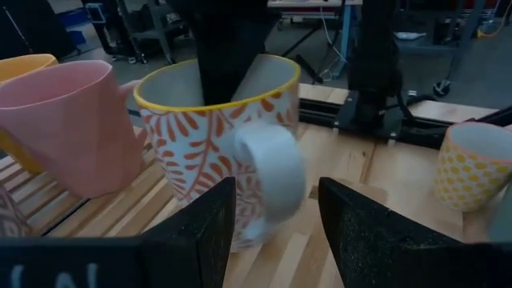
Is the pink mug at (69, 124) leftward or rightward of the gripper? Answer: The pink mug at (69, 124)? left.
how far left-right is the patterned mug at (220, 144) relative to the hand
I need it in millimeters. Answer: Approximately 26 millimeters left.
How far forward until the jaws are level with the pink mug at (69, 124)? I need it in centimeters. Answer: It's 7.8 centimeters.
